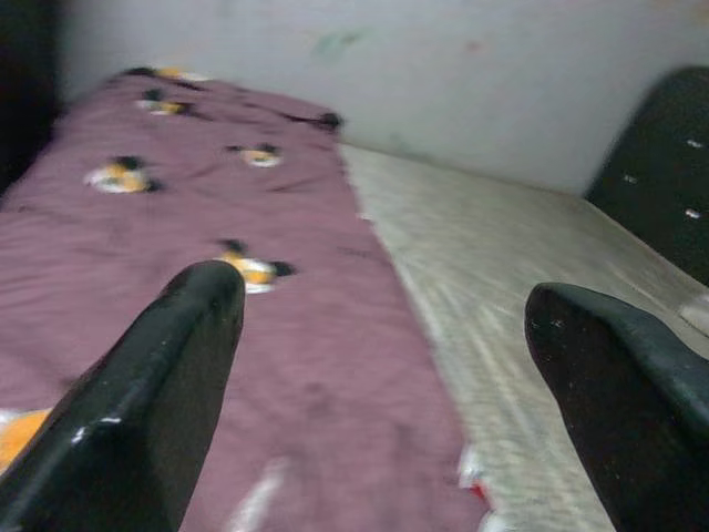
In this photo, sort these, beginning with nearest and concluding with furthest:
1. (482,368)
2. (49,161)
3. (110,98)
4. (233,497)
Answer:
(233,497)
(482,368)
(49,161)
(110,98)

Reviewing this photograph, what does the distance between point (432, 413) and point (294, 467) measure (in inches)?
8.56

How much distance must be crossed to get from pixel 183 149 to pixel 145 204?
243mm

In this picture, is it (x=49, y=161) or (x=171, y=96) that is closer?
(x=49, y=161)

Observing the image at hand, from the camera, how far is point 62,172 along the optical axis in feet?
2.580

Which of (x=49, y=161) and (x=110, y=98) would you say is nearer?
(x=49, y=161)

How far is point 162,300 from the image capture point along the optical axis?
0.080 metres

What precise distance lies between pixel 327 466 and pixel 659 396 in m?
0.387

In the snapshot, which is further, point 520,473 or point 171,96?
point 171,96

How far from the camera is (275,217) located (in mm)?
863

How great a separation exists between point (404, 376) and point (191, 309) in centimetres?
54.8

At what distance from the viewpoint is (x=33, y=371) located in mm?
460

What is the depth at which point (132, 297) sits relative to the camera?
0.583m

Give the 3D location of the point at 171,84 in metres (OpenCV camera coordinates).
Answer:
(-0.489, -0.476, 1.178)

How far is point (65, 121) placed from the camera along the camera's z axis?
3.331 ft

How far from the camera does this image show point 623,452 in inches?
2.76

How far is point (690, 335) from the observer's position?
1.056 m

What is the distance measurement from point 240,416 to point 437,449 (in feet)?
0.742

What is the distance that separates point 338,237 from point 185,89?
66.8cm

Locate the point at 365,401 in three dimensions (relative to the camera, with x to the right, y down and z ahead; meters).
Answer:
(0.008, 0.164, 0.548)

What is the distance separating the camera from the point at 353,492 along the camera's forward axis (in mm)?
396

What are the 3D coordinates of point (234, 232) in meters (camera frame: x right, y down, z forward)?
(-0.215, -0.059, 0.784)

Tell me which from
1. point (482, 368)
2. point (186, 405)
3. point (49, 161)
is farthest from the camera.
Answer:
point (49, 161)
